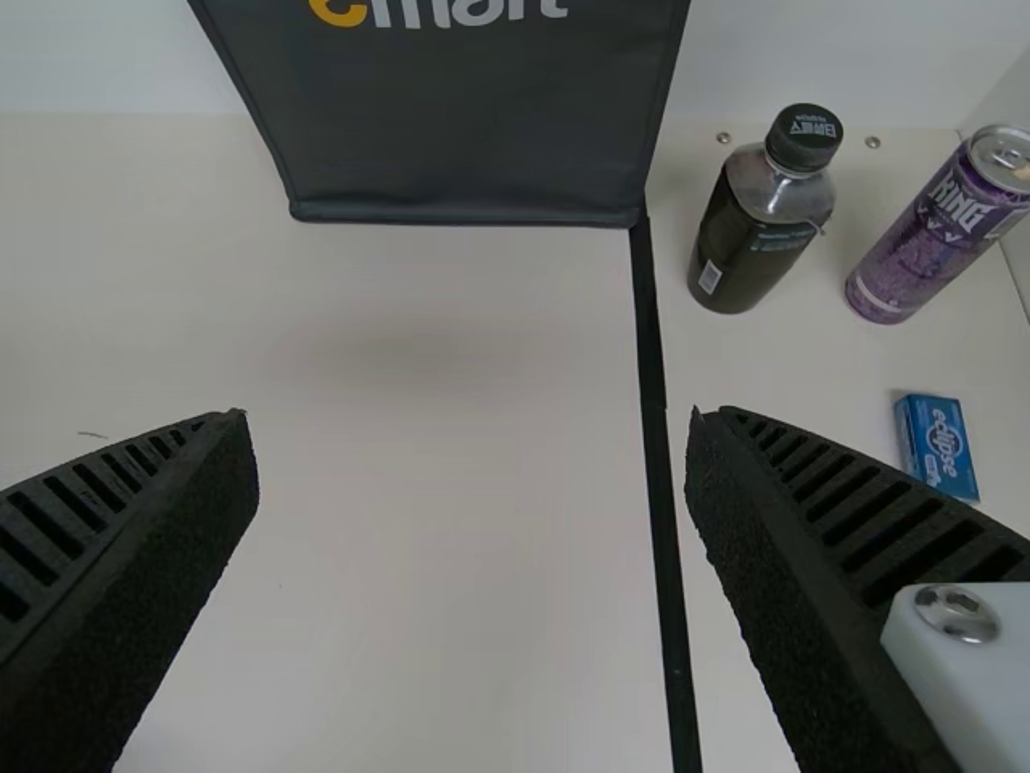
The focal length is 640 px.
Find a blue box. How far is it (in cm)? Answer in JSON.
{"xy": [939, 445], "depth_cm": 44.3}
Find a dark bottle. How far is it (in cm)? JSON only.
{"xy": [765, 218], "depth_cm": 39.9}
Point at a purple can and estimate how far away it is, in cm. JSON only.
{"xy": [942, 224], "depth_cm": 40.8}
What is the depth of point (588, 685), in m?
0.393
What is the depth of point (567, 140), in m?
0.464
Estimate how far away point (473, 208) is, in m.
0.531
